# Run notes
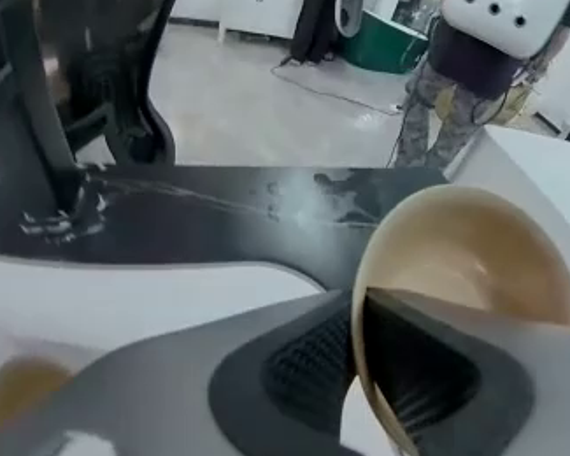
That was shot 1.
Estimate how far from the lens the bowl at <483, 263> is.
12.7 cm
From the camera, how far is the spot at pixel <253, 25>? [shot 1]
221.1 cm
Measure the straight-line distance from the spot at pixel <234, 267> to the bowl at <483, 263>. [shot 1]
17.1 cm
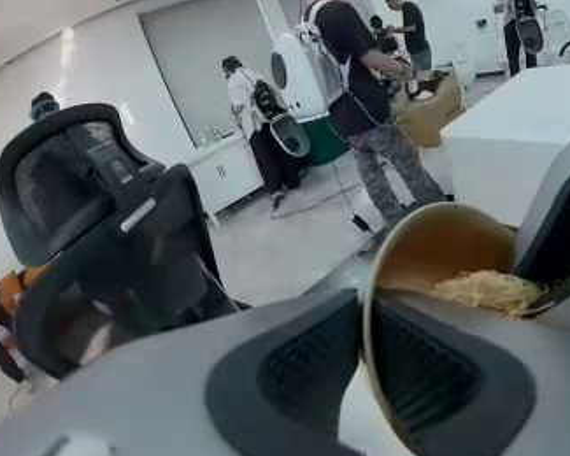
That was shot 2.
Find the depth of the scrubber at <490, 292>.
8.9 cm
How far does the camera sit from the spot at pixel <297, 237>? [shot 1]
23.0 cm
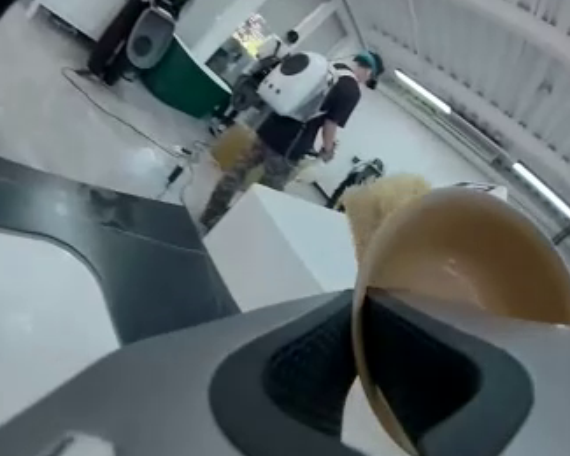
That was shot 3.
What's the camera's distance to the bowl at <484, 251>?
12.5 cm
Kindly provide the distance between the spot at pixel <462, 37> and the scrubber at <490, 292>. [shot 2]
522.4 cm
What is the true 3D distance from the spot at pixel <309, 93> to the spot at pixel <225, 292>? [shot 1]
208.1 cm
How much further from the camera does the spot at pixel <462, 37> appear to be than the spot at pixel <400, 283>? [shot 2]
292.1 cm
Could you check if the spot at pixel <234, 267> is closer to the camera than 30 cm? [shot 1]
Yes
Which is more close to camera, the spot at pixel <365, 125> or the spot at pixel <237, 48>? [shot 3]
The spot at pixel <237, 48>
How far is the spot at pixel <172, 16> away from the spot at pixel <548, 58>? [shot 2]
523.9 cm
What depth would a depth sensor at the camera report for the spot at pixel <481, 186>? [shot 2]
105.2 cm
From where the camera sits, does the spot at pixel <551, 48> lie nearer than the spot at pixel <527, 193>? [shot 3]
Yes
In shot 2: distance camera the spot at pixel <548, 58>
198.2 cm
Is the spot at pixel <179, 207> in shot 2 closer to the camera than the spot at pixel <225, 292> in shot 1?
No
